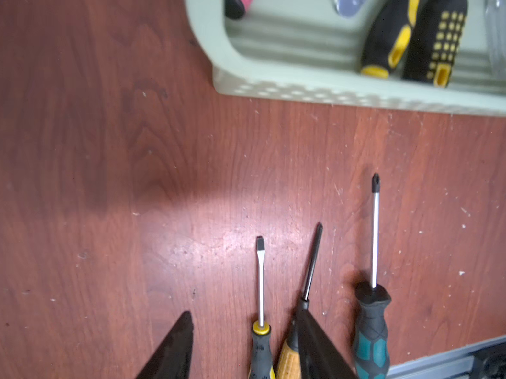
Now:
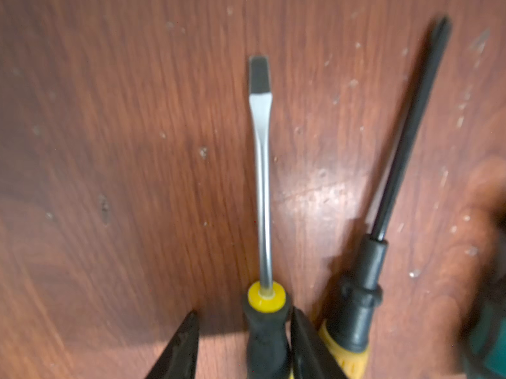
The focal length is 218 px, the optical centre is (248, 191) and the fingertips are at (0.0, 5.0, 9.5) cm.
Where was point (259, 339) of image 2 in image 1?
[257, 348]
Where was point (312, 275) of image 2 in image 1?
[279, 316]
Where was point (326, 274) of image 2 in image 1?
[285, 315]
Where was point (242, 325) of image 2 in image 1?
[247, 345]
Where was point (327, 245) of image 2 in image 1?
[286, 302]
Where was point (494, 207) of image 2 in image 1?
[352, 282]
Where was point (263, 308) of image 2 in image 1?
[260, 333]
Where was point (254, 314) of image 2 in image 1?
[256, 336]
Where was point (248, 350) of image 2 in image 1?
[253, 353]
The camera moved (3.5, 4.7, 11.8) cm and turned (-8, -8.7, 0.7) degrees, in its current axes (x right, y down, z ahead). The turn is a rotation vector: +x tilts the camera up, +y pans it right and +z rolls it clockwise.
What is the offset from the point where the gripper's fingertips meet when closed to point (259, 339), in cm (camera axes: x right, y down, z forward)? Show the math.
Match in image 1: (257, 348)
Lens distortion: small
Without the rotation = (257, 348) rotated by (8, 8.7, -0.7) degrees = (290, 308)
Parallax in x = 290 - 259 = 31 px
Pixels from centre = 290 - 248 = 42 px
Depth = (focal length * move right - pixels from centre * move ahead) / parallax = (218 * 3.5 - 42 * 11.8) / 31 = (763 - 495.6) / 31 = 267.4 / 31 = 8.6 cm
Right of the camera ≈ 0.4 cm
Down from the camera ≈ 5.5 cm
From the fingertips = (right, down, depth) - fingertips = (0.4, 5.5, 8.6) - (0.0, 5.0, 9.5) = (0.4, 0.5, -0.9) cm
Would the fingertips close on that exact spot? yes
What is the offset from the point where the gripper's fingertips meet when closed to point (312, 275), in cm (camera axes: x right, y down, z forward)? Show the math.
Match in image 1: (279, 316)
Lens distortion: small
Without the rotation = (279, 316) rotated by (8, 8.7, -0.7) degrees = (312, 281)
Parallax in y = 281 - 275 = 6 px, too small to triangulate
Estimated depth ≈ 9.3 cm
Right of the camera ≈ 2.7 cm
Down from the camera ≈ 3.3 cm
From the fingertips = (right, down, depth) - fingertips = (2.7, 3.3, 9.3) - (0.0, 5.0, 9.5) = (2.7, -1.7, -0.2) cm
Would the fingertips close on that exact spot? maybe
